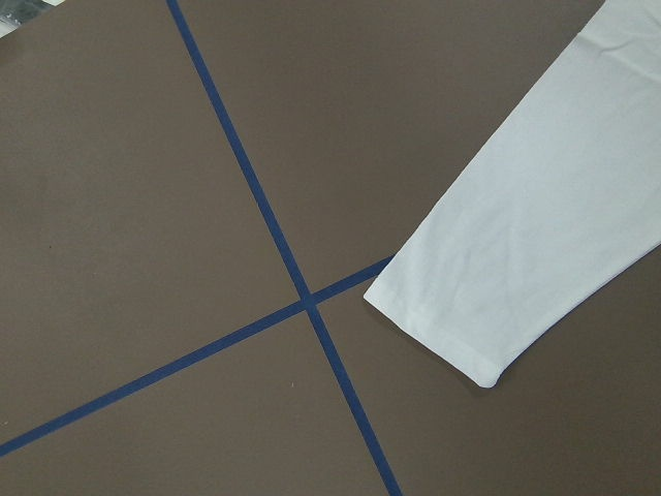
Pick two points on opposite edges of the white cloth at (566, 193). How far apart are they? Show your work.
Actual size ≈ 15.6 cm
Endpoints: (494, 133), (640, 256)
Apparent size = √((640 − 494)² + (256 − 133)²) = 191 px
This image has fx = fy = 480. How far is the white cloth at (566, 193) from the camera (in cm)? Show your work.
Depth = focal length × actual size / apparent size = 480 × 15.6 / 191 = 39.2 cm
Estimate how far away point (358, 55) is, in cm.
44.9
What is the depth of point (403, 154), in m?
0.431
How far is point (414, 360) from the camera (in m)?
0.406
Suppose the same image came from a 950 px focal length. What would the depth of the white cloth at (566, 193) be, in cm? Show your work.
Depth = focal length × actual size / apparent size = 950 × 15.6 / 191 = 77.6 cm
